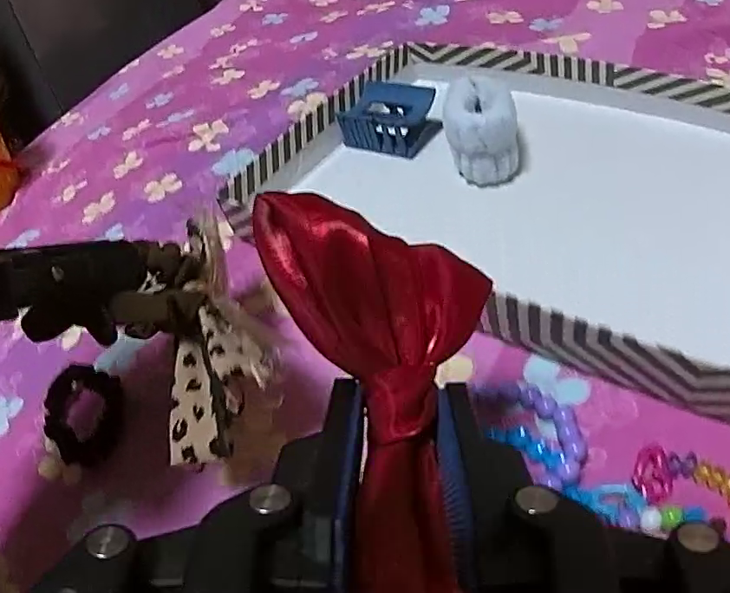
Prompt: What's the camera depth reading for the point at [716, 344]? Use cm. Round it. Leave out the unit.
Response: 20

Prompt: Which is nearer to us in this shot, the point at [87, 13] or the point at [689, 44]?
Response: point at [689, 44]

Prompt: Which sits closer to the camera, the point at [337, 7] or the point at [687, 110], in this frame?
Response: point at [687, 110]

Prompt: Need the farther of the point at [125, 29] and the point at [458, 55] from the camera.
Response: point at [125, 29]

